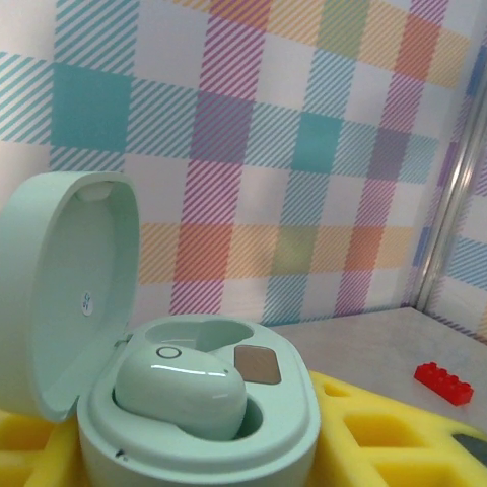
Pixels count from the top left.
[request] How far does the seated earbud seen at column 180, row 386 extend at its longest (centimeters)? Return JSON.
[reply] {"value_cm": 2.1}
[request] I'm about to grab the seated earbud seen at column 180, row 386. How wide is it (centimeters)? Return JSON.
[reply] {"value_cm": 1.2}
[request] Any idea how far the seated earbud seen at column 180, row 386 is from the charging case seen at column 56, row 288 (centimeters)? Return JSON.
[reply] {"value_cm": 2.9}
